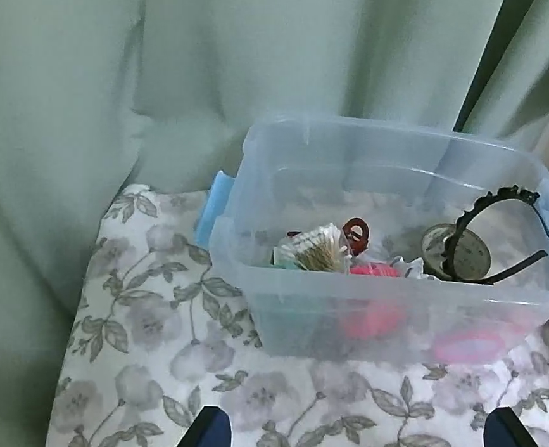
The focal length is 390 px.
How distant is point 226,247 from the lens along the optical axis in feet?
0.88

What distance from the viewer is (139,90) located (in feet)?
1.52

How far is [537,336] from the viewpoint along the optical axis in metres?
0.36

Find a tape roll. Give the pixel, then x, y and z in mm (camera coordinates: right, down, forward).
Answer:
(466,255), at (210, 30, 391)

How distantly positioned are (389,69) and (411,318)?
0.24 m

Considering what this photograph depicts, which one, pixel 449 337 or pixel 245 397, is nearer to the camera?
pixel 449 337

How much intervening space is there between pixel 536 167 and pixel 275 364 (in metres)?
0.34

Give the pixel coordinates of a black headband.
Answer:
(495, 203)

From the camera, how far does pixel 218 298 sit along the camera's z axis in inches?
17.04

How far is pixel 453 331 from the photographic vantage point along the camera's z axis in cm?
29.3

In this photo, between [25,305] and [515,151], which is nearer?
[515,151]

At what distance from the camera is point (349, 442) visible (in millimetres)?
310

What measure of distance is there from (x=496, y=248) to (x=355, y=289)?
0.30 metres

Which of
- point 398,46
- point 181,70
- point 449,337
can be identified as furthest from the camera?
point 181,70

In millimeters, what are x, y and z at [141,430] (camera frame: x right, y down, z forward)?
(-142, 193, 332)

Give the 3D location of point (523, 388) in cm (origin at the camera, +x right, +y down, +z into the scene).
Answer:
(26.2, 16.8, 32.3)

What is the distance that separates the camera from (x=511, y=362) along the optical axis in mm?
346

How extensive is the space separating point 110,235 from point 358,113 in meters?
0.36

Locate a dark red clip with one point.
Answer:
(356, 229)

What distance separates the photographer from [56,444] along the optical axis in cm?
32.1
